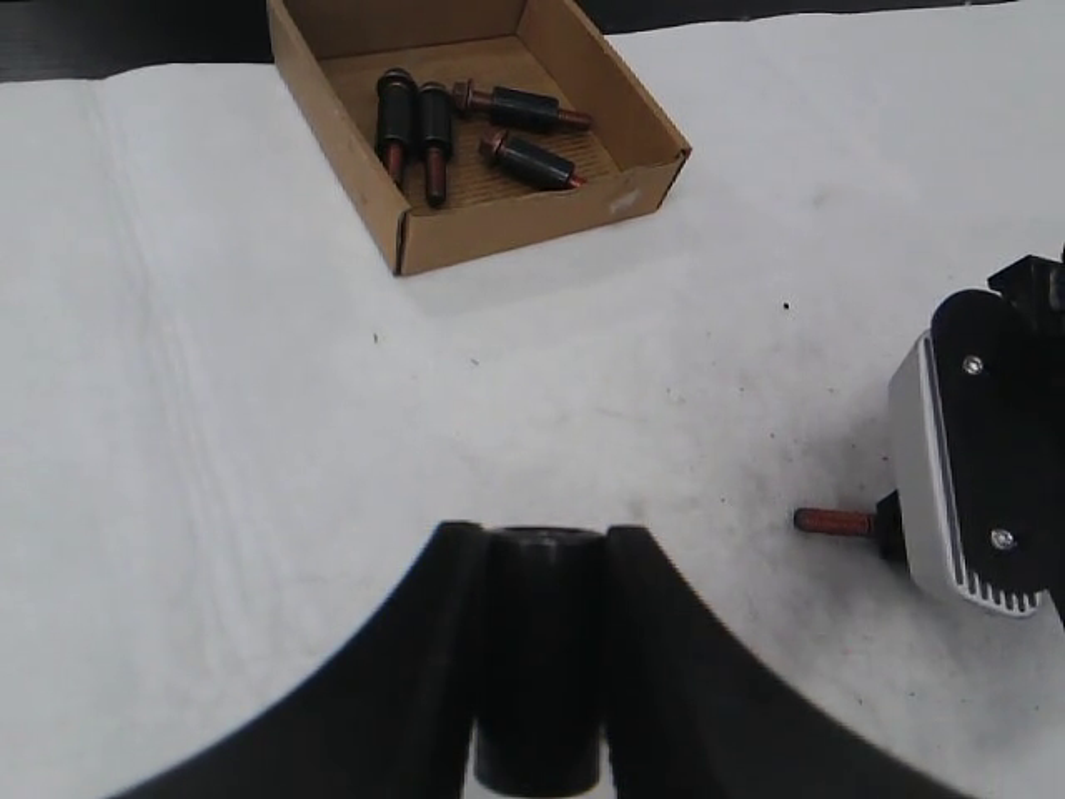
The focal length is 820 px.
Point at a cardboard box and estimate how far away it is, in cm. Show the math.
Position in the image: (335, 45)
Edges: (320, 143), (622, 64)
Size in the image = sqrt((622 - 320)^2 + (143 - 64)^2) = 312 px
Actual size: about 15.9 cm
Distance from the camera = focal length * actual size / size in the image = 820 * 15.9 / 312 = 41.8 cm
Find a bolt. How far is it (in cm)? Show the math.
Position in the image: (508, 107)
Edges: (453, 97), (592, 123)
Size in the image = sqrt((592 - 453)^2 + (123 - 97)^2) = 141 px
Actual size: about 7.5 cm
Distance from the camera = focal length * actual size / size in the image = 820 * 7.5 / 141 = 43.6 cm
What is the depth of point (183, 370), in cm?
31.2
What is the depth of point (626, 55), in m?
0.502
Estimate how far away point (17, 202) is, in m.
0.339
